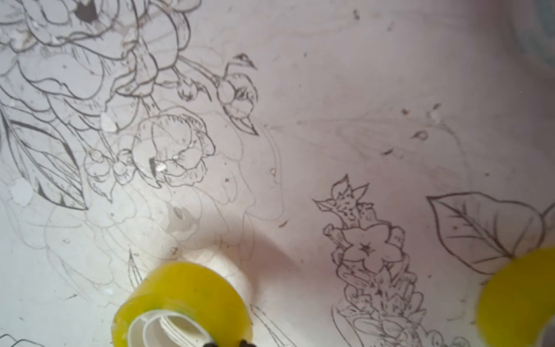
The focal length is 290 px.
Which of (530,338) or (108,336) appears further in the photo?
(108,336)

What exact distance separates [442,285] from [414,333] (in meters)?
0.021

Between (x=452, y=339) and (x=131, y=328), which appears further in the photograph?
(x=452, y=339)

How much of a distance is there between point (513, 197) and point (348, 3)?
0.080 metres

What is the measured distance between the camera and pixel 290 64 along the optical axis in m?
0.100

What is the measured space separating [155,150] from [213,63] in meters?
0.037

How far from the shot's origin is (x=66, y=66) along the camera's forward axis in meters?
0.100

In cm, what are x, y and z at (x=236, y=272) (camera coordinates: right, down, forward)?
(-1.7, 3.8, 11.5)

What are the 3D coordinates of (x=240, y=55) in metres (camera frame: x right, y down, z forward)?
(-0.013, -0.037, 0.099)

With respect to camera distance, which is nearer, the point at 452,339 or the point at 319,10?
the point at 319,10

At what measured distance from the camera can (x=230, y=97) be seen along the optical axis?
0.102 meters

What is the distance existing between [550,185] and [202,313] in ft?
0.382

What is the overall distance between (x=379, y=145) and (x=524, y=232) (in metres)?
0.056

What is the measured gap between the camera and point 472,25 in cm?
9.8

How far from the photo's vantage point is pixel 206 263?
11.4 centimetres

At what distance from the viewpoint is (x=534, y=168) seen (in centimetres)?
10.6

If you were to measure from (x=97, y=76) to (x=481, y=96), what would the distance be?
0.421ft

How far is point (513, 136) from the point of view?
0.104 metres

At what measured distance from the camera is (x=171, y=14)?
0.097 m

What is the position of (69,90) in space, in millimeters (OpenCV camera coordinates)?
(-79, -30, 101)

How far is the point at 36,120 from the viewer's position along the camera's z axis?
103mm
